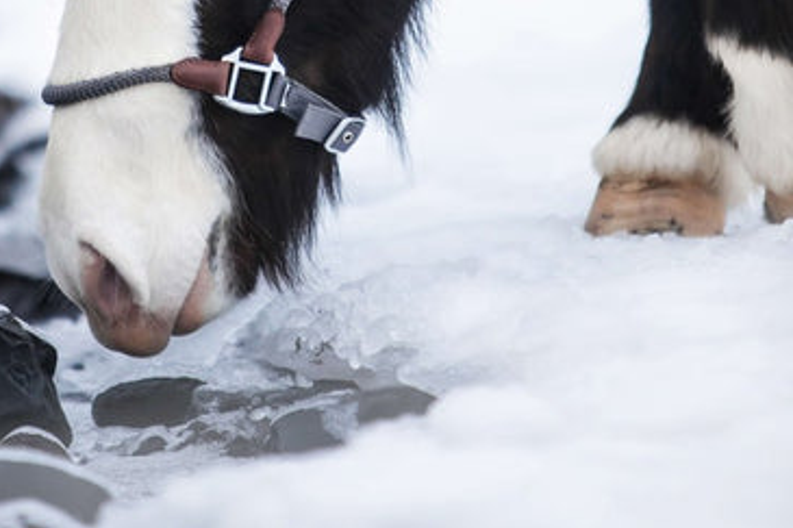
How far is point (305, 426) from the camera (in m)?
5.079
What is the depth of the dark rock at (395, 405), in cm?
510.0
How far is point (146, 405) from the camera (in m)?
5.191
